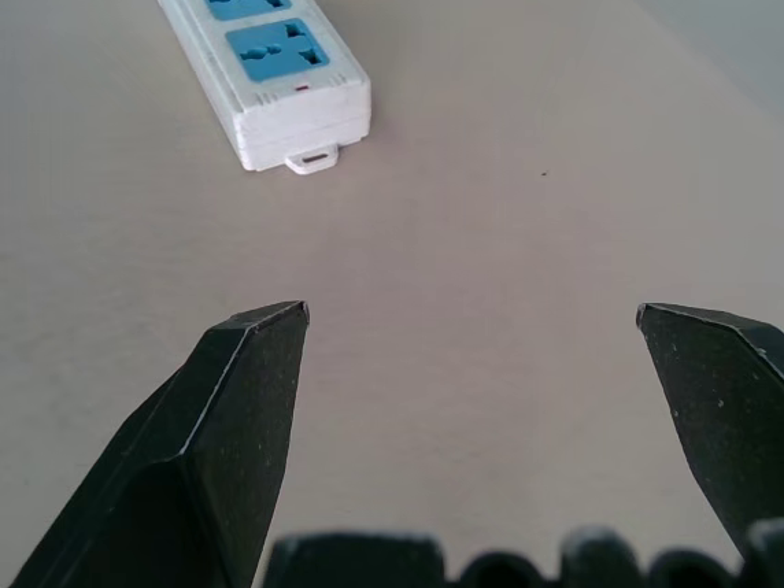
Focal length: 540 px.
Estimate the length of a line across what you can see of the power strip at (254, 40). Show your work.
Real size ≈ 6.2 cm
Edges: (195, 71), (317, 8)
Size in pixels = √((317 − 195)² + (71 − 8)²) = 137 px
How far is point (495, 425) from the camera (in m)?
0.189
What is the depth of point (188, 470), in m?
0.059
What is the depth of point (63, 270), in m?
0.195
